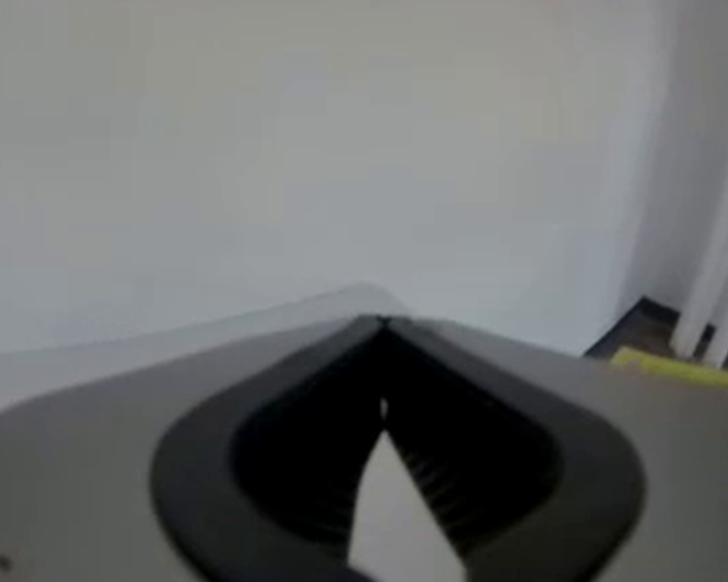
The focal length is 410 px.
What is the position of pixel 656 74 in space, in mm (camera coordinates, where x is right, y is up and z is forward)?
(894, 575, 935)

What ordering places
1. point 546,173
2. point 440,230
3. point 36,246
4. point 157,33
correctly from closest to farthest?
point 157,33 < point 36,246 < point 440,230 < point 546,173

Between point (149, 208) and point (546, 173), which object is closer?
point (149, 208)

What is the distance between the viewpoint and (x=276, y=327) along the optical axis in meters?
0.500

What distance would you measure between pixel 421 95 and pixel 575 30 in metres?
0.433

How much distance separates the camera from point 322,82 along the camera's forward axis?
1.319 ft

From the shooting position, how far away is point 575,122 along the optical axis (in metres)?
0.752

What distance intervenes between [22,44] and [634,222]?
1.573m

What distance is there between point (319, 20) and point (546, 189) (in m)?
0.610

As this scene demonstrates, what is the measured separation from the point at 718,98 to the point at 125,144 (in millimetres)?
1883

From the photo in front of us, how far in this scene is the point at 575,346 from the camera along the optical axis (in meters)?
1.339

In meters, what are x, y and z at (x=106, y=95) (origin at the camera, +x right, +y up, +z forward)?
(-0.232, 0.155, 0.295)

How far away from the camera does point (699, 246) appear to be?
150.1 cm

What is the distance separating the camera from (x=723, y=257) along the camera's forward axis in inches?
50.13

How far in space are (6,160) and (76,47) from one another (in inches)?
4.65

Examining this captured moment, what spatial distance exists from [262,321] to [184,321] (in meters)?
0.090

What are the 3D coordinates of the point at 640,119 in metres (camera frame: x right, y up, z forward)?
(0.813, 0.436, 0.970)

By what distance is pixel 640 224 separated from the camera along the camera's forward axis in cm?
129.7

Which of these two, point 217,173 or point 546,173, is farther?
point 546,173

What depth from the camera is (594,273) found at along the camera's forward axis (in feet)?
3.833

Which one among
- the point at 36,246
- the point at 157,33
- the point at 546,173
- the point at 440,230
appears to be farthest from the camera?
the point at 546,173

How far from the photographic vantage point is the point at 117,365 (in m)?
0.405

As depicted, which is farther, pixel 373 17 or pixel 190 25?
pixel 373 17
